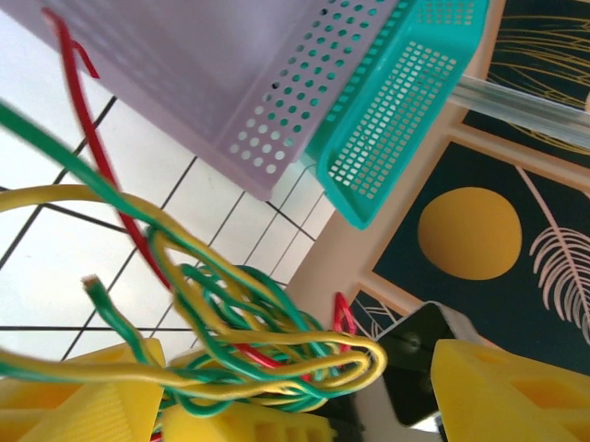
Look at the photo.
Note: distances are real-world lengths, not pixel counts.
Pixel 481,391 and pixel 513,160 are 73.3 cm apart.
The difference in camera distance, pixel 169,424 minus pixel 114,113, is -14.9 cm.
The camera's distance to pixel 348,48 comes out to 33.8 cm.
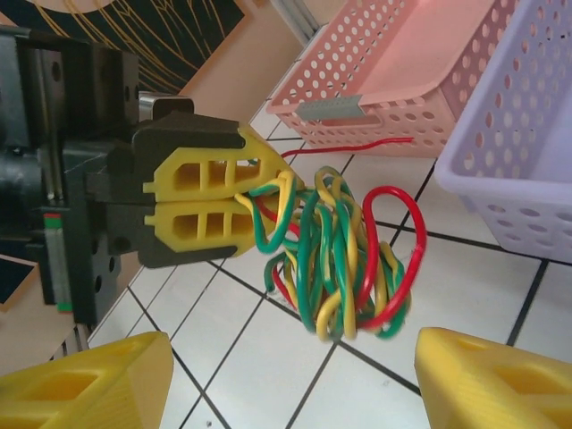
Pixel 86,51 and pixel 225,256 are 8.9 cm apart.
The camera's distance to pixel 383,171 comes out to 32.8 cm.
